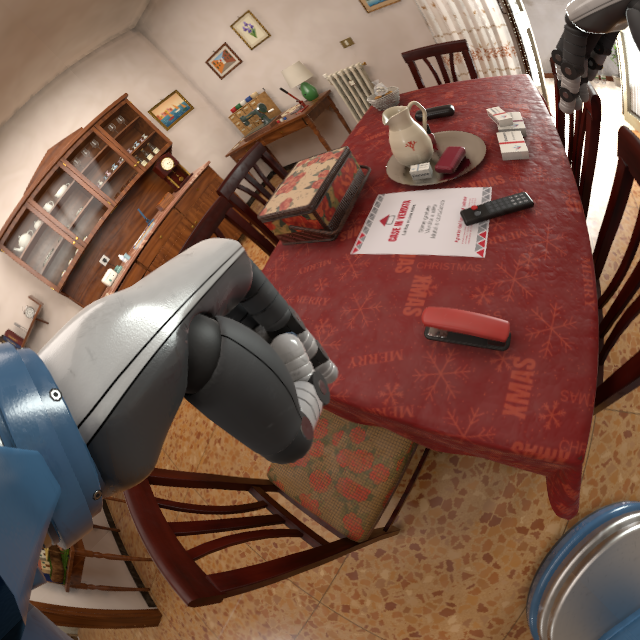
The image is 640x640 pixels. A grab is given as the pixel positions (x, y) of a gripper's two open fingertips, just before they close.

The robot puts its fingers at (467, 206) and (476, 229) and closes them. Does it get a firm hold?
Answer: No

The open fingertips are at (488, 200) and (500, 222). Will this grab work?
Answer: Yes

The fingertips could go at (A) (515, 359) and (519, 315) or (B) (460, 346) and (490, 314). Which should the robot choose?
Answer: B

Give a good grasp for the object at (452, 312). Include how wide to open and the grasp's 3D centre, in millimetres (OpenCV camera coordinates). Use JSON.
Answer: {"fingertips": [[464, 352], [468, 306]], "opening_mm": 80, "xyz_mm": [228, 14, 403]}

